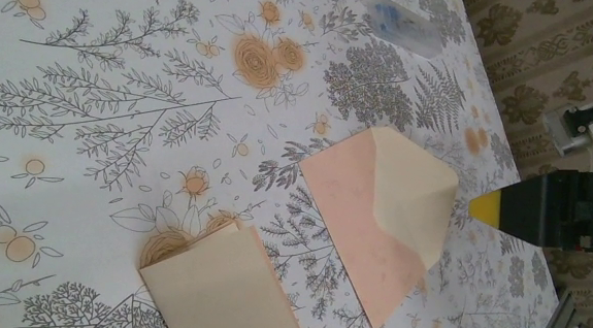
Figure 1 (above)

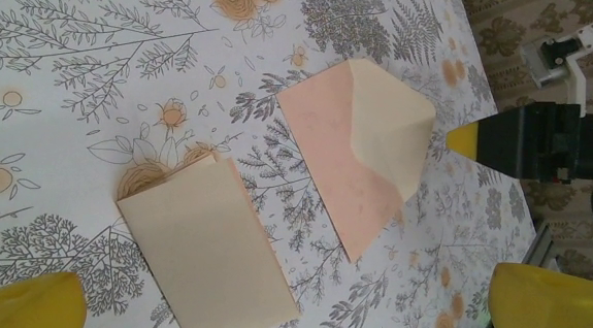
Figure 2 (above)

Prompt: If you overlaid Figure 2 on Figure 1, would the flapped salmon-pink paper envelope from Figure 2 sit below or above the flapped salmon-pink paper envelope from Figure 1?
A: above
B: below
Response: A: above

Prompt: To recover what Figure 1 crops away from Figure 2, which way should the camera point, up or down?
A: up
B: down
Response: B: down

